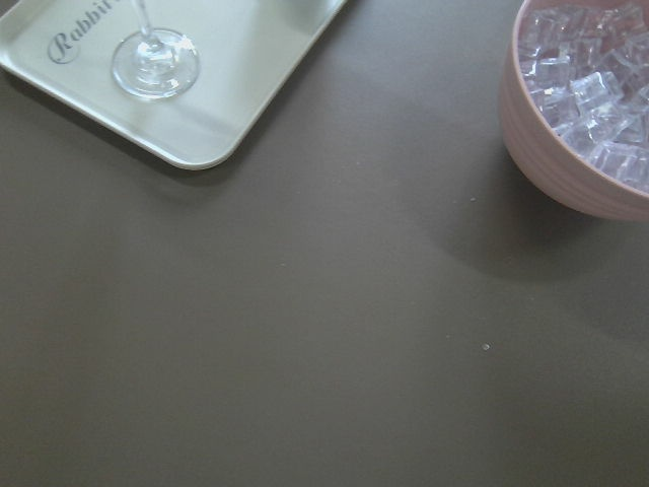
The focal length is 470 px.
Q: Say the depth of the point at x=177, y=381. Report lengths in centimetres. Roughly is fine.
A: 32 centimetres
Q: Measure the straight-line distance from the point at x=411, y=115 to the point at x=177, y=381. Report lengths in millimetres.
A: 290 millimetres
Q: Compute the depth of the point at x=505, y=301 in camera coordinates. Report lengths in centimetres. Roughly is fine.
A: 37 centimetres
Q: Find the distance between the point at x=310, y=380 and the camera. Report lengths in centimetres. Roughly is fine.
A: 33 centimetres
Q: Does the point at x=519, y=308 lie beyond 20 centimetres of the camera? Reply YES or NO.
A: YES
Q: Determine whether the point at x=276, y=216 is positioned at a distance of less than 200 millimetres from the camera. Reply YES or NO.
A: NO
